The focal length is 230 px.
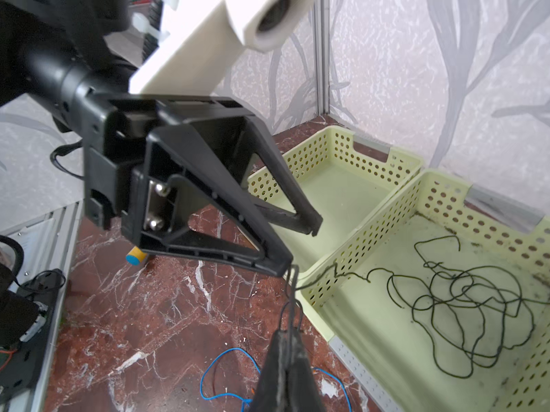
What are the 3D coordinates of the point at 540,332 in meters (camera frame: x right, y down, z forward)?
(0.303, 0.135, 0.250)

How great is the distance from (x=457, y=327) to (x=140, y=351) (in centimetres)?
42.6

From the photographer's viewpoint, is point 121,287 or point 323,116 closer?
point 121,287

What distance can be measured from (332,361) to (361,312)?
7.0 cm

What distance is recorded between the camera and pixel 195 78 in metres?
0.125

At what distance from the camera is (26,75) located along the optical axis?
0.145 meters

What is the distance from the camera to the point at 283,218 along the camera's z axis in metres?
0.159

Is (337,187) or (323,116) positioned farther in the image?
(323,116)

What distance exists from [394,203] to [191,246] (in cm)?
30.5

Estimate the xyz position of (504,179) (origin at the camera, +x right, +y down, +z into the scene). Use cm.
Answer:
(38.8, -4.2, 37.4)

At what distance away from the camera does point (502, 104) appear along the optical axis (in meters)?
0.341

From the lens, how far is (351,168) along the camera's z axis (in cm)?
49.8

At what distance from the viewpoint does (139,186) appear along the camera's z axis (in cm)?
10.8

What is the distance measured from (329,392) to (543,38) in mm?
487

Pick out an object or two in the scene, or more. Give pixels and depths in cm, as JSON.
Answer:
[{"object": "empty green basket", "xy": [339, 192], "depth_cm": 47.0}]

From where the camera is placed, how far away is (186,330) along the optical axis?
13.54 inches

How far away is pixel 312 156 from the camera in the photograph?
49.8 cm

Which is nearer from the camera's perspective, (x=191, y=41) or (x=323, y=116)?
(x=191, y=41)
